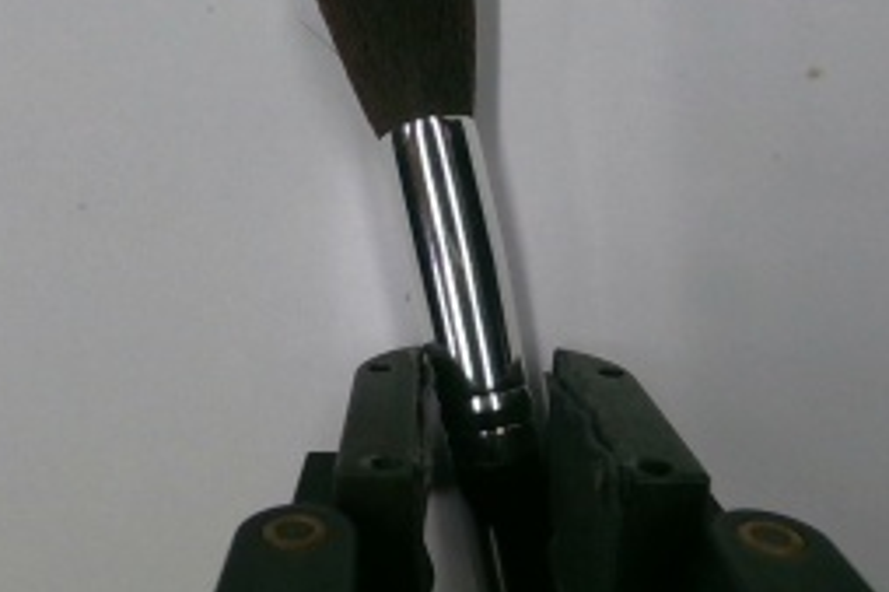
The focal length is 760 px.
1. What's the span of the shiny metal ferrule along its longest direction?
around 39 mm
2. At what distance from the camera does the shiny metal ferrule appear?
around 92 mm
